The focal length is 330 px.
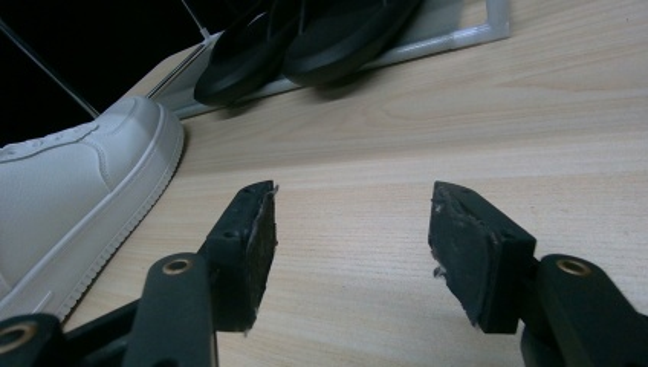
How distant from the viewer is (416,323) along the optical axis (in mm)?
118

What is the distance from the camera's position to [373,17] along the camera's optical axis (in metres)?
0.233

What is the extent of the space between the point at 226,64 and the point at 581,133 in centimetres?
28.6

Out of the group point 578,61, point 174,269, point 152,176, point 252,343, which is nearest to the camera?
point 174,269

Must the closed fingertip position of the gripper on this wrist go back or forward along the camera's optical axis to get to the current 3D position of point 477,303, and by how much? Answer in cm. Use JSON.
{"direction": "back", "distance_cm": 4.0}

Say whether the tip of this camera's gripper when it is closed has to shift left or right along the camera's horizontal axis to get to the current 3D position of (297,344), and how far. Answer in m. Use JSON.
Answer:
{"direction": "left", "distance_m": 0.019}

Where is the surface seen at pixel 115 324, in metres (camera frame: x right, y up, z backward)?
(-0.039, -0.027, -0.062)

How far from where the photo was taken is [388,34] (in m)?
0.237

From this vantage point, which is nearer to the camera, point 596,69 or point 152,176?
point 596,69

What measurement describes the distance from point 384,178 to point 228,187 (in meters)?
0.118

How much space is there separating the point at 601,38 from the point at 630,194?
105mm

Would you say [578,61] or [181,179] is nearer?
[578,61]

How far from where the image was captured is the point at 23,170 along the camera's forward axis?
0.211m

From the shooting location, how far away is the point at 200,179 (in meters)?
0.265

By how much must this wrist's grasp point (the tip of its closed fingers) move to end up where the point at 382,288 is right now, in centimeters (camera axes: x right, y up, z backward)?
(1.5, -3.6, -2.1)

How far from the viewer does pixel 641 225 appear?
0.353 feet

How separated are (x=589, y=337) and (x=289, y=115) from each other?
0.246 m

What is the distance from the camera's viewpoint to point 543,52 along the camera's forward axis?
186mm

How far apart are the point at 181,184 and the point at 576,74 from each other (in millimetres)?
274

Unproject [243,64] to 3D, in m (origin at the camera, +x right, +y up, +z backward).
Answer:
(-0.070, 0.104, -0.293)

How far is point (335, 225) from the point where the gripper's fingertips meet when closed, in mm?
57

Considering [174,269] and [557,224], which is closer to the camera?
[174,269]

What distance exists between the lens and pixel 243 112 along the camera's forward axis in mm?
317

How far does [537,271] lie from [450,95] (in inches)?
5.94

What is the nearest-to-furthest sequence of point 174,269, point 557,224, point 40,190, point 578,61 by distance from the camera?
point 174,269, point 557,224, point 578,61, point 40,190

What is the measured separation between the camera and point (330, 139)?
22.1cm

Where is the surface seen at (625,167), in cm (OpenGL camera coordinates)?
(11.2, 0.6, -12.2)
